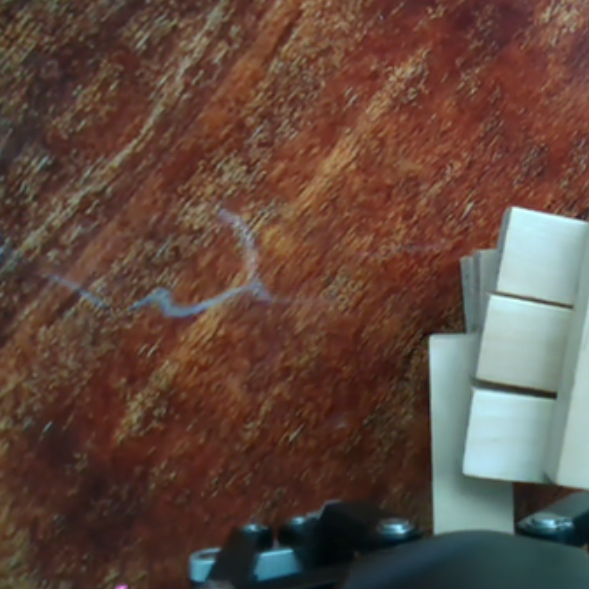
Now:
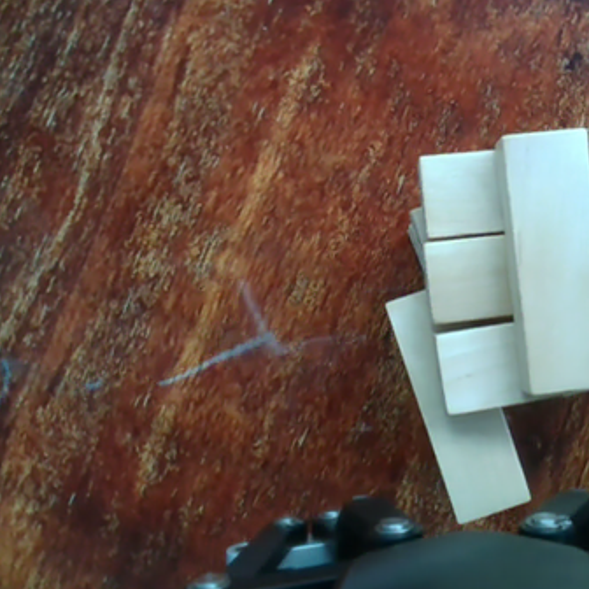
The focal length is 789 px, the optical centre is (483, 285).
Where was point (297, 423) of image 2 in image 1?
[293, 416]
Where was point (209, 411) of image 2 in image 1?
[211, 379]
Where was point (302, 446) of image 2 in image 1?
[291, 441]
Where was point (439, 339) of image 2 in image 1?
[476, 395]
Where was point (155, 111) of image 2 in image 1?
[248, 66]
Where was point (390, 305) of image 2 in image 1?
[433, 341]
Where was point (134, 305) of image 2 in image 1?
[168, 252]
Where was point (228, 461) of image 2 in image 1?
[214, 435]
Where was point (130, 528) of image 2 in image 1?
[96, 473]
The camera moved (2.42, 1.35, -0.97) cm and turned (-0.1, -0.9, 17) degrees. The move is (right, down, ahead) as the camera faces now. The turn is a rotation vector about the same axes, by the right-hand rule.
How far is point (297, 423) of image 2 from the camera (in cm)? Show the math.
In image 1: (293, 416)
Lens distortion: small
Corrected for the turn = (293, 416) rotated by (0.1, 0.9, -17) degrees = (352, 462)
Disparity in x = 352 − 297 = 55 px
Pixels from centre = 352 − 483 = -131 px
Depth = (focal length × move right − pixels from centre × move ahead) ÷ disparity = (789 × 2.42 − (-131) × (-0.97)) ÷ 55 = (1909.38 − 127.07) ÷ 55 = 1782.31 ÷ 55 = 32.4 cm
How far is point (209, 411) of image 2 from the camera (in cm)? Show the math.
In image 1: (211, 379)
Lens distortion: small
Corrected for the turn = (211, 379) rotated by (0.1, 0.9, -17) degrees = (264, 450)
Disparity in x = 264 − 209 = 55 px
Pixels from centre = 264 − 483 = -219 px
Depth = (focal length × move right − pixels from centre × move ahead) ÷ disparity = (789 × 2.42 − (-219) × (-0.97)) ÷ 55 = (1909.38 − 212.43) ÷ 55 = 1696.95 ÷ 55 = 30.9 cm
